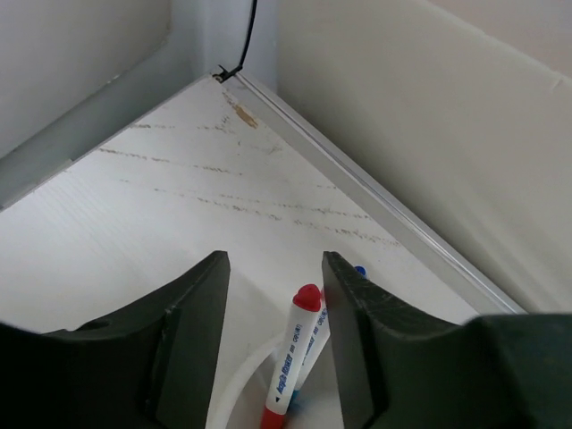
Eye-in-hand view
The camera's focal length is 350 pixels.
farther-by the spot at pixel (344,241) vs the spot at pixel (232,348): 5.3 cm.
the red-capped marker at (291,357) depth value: 16.6 cm.
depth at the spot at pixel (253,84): 37.6 cm.
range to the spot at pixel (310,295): 15.2 cm.
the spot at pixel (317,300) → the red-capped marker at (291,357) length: 3.6 cm.
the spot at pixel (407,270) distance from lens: 31.9 cm.
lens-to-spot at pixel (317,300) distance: 15.2 cm.
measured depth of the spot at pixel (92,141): 40.8 cm.
